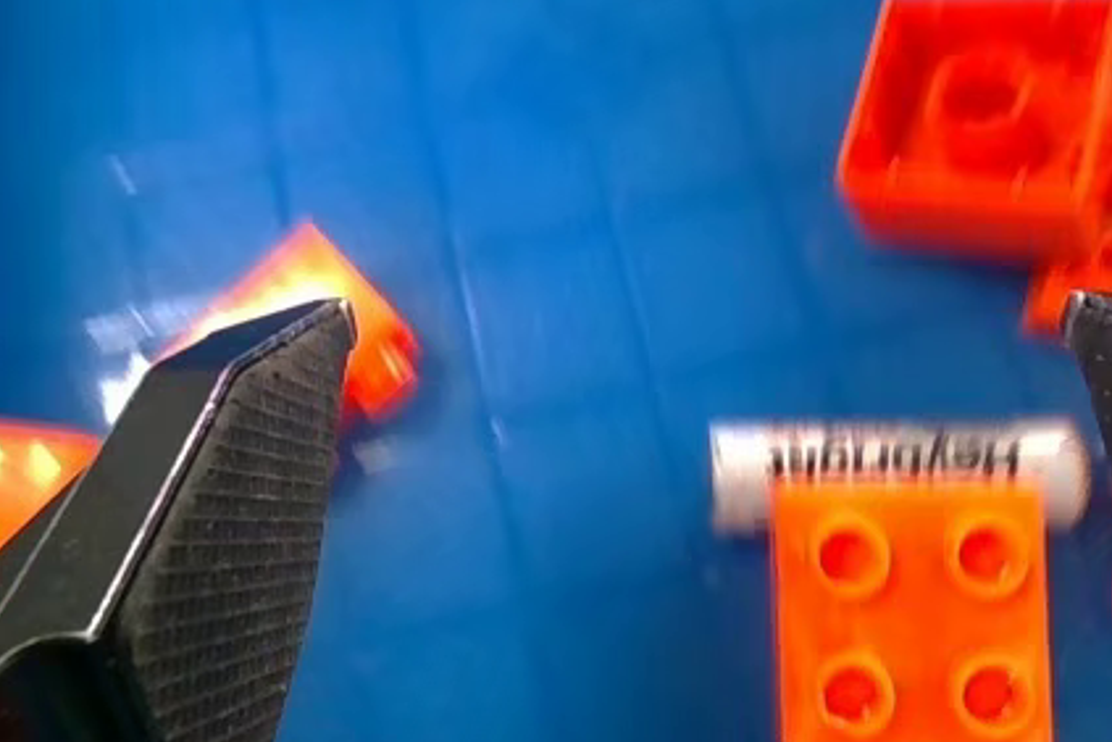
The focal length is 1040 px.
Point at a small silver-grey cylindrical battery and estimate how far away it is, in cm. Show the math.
Pixel: (755, 451)
Edge pixels: (713, 477), (1089, 474)
Size in the image = √((1089 − 713)² + (477 − 474)²) = 376 px
True size ≈ 4.8 cm
Distance from the camera = focal length × true size / size in the image = 1040 × 4.8 / 376 = 13.3 cm
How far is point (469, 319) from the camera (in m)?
0.16
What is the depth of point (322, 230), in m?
0.16
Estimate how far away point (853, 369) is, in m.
0.15
